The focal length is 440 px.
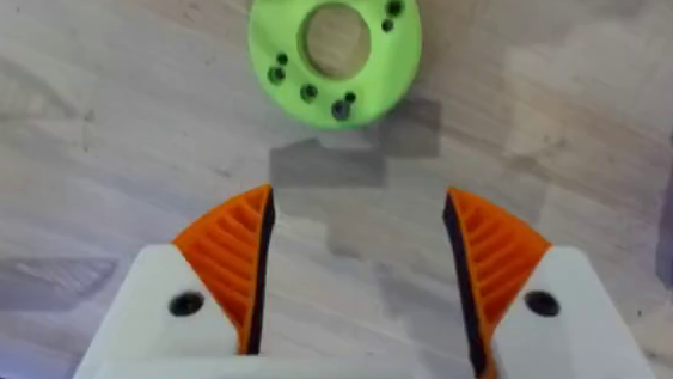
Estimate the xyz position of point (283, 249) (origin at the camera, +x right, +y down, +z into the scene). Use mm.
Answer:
(-34, 39, 287)

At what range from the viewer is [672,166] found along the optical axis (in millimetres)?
245

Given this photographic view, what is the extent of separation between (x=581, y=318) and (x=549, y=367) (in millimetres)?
19

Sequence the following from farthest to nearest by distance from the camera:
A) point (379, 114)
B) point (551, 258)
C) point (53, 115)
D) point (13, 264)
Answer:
1. point (13, 264)
2. point (53, 115)
3. point (379, 114)
4. point (551, 258)

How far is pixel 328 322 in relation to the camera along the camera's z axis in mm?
305

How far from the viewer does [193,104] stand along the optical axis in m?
0.253

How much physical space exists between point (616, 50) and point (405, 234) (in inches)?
6.04

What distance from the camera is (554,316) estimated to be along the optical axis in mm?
111

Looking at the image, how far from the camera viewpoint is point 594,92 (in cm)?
23.5

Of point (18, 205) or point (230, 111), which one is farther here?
point (18, 205)

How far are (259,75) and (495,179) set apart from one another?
0.147 meters

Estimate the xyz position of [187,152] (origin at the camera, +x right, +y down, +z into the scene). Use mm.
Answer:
(-88, -22, 264)

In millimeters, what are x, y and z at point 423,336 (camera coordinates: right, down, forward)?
(61, 102, 304)

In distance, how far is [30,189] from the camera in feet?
0.922

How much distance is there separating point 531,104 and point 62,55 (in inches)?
10.20

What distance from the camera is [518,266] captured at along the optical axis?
0.436 feet

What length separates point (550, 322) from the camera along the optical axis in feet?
0.357

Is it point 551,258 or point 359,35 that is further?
point 359,35

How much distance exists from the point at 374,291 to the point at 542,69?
16.8 cm

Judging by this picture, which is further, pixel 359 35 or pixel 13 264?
pixel 13 264

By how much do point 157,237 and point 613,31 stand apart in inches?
11.39

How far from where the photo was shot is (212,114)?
254 millimetres

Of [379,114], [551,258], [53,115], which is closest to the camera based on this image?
[551,258]
